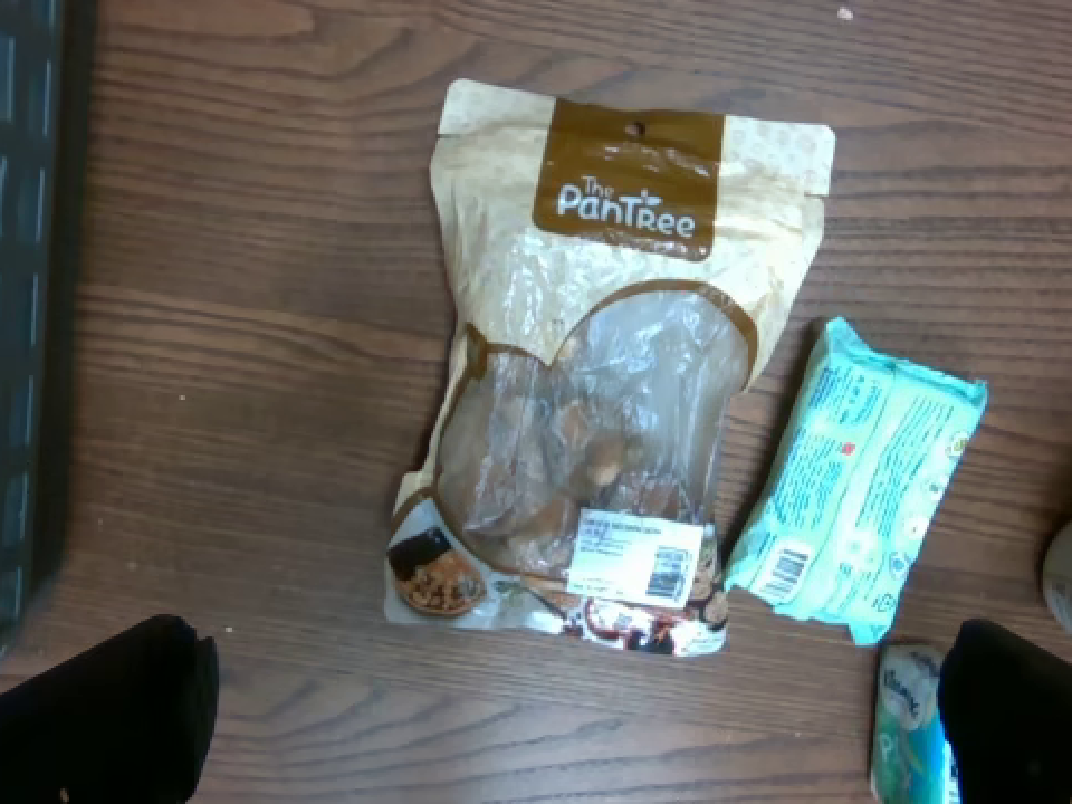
**To close the gap between the teal packet at (887,414) and the beige Pantree snack pouch by moving only the beige Pantree snack pouch, which way should the arm slide it in the image, right or left?
A) left B) right**
B) right

**A scanner reads this picture one horizontal line at a time, beginning with the bottom line. Which of the teal packet at (887,414) or the beige Pantree snack pouch does it reach first?
A) the beige Pantree snack pouch B) the teal packet**
B) the teal packet

**True or false: from the camera, it is false that the beige Pantree snack pouch is right of the teal packet at (887,414)?
A) false B) true**
B) true

